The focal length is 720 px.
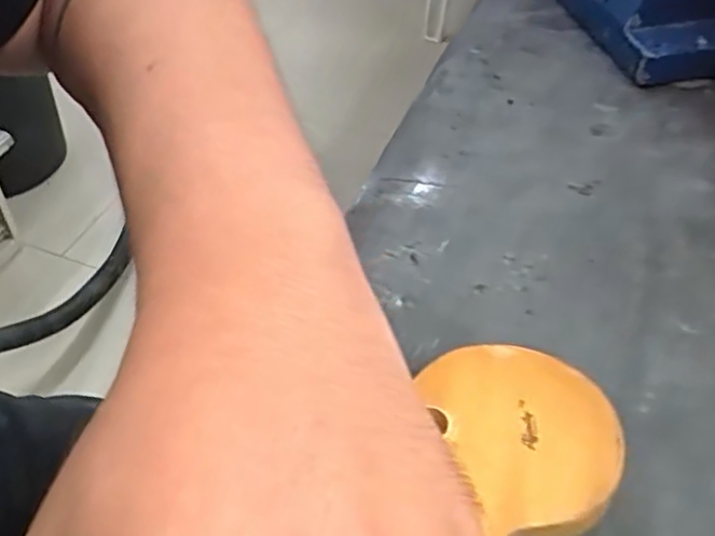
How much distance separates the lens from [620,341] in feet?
0.825

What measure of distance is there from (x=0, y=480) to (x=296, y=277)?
281 mm

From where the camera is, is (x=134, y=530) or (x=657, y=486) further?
(x=657, y=486)

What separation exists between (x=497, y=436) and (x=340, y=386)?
0.224ft

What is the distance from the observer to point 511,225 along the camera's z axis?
295 mm

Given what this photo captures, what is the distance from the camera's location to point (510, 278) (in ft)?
0.898

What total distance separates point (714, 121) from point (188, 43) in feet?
0.785

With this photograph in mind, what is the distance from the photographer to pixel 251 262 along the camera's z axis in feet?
0.584

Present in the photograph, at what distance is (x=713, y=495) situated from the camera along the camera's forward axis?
0.215 meters

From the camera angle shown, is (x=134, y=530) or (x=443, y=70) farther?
(x=443, y=70)

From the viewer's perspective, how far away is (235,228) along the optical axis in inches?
7.30

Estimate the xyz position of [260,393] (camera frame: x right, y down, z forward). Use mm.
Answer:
(-21, 27, 152)

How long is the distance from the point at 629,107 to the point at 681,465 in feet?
0.606

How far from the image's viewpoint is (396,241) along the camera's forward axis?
288 millimetres

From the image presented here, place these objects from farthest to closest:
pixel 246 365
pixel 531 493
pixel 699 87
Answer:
pixel 699 87 → pixel 531 493 → pixel 246 365

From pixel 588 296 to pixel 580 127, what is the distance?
10.6 centimetres

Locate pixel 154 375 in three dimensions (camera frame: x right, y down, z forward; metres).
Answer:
(-0.046, 0.024, 0.158)

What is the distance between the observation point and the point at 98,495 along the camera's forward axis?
137mm

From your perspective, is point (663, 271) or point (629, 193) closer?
point (663, 271)

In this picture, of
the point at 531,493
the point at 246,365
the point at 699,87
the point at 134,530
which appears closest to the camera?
the point at 134,530

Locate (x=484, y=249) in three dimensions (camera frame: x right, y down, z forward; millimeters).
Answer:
(47, -7, 286)

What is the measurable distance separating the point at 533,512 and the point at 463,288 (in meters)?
0.097

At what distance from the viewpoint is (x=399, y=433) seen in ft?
0.523
